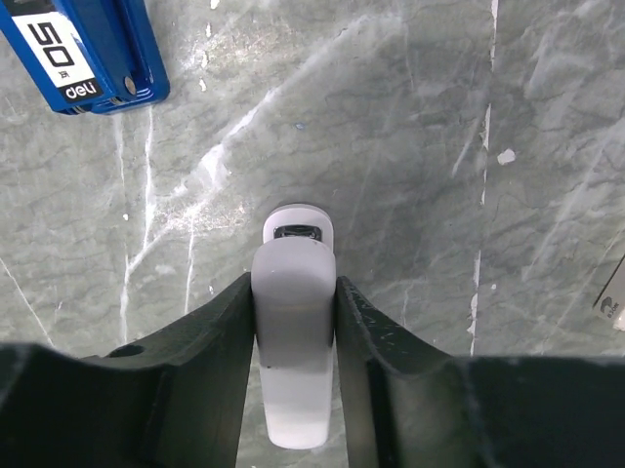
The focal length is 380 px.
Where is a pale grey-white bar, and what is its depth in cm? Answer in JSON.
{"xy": [293, 370], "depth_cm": 14.1}
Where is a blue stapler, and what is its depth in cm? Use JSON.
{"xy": [88, 49], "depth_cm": 11.1}
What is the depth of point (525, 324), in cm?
18.6
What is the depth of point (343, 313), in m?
0.11
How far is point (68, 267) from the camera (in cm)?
17.8
